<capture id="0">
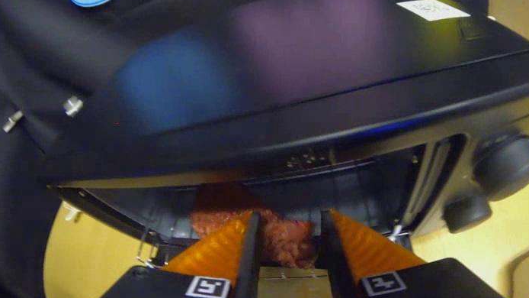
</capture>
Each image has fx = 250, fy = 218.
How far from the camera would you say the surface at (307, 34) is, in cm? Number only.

11.5

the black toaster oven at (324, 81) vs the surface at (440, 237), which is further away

surface at (440, 237)

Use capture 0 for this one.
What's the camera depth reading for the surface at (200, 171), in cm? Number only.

8.2

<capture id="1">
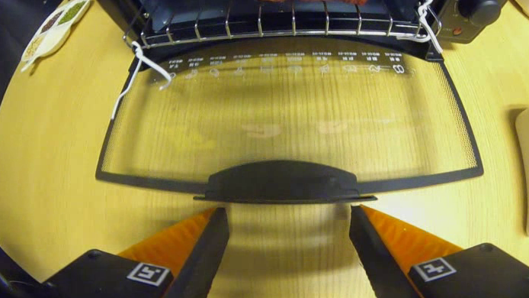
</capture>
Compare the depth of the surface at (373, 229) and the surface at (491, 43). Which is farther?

surface at (491, 43)

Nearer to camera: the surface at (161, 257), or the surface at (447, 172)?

surface at (161, 257)

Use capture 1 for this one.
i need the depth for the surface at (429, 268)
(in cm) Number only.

6.6

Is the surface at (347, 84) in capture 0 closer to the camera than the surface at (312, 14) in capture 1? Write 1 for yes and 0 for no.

1

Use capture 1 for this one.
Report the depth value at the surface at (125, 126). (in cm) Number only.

21.6

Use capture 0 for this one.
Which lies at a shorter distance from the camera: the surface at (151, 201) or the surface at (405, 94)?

surface at (405, 94)

